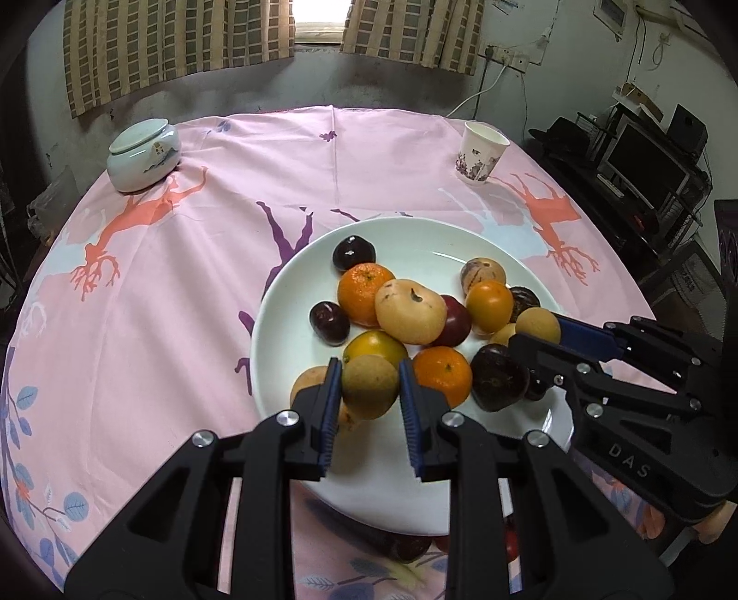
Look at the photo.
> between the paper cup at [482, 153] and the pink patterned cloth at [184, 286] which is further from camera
The paper cup
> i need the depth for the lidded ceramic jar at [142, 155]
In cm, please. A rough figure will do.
27 centimeters
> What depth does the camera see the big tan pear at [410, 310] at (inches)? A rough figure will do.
6 inches
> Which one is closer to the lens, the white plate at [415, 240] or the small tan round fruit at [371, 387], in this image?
The small tan round fruit
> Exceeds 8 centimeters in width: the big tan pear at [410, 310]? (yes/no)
No
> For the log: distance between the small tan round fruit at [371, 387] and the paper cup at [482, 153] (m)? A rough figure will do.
0.36 meters
